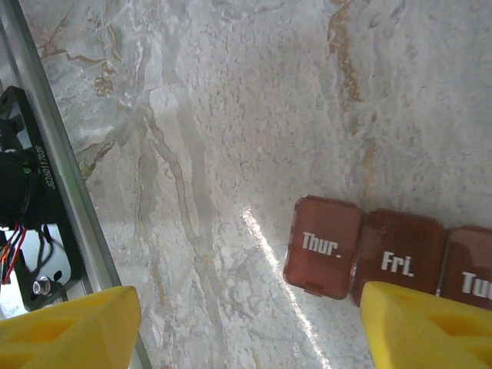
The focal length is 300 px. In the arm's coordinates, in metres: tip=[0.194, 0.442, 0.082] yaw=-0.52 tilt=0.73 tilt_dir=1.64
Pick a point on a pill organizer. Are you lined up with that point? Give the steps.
Pill organizer: at (361, 254)
Going straight down, the gripper lands at: (294, 277)
Error right in the image ≈ 0.029 m
Error up in the image ≈ 0.011 m
Image right, in the arm's axes = (cos(yaw), sin(yaw)) = (cos(-0.52), sin(-0.52)) = (0.868, -0.497)
Image up, in the arm's axes = (-sin(yaw), cos(yaw)) = (0.497, 0.868)
Move = error right · image right + error up · image up = 0.029 · (0.868, -0.497) + 0.011 · (0.497, 0.868) = (0.031, -0.005) m
Goal = tip + move = (0.194, 0.442) + (0.031, -0.005) = (0.225, 0.437) m
Distance to move = √(0.031² + (-0.005)²) = 0.031 m
Lined up (within 0.02 m)? 0.031 ≥ 0.02, so no
